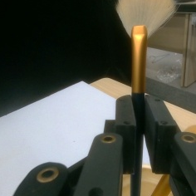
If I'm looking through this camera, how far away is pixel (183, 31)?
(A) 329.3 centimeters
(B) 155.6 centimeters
B
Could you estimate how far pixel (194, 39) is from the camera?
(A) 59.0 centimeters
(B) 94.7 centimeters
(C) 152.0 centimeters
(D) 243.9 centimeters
C
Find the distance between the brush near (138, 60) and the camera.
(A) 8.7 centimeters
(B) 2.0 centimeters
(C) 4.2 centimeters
A
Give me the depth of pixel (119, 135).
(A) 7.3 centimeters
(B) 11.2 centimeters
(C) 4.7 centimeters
A
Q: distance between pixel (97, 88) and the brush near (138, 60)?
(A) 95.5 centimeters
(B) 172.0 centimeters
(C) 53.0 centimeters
C
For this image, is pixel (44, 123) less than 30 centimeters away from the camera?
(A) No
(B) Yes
A
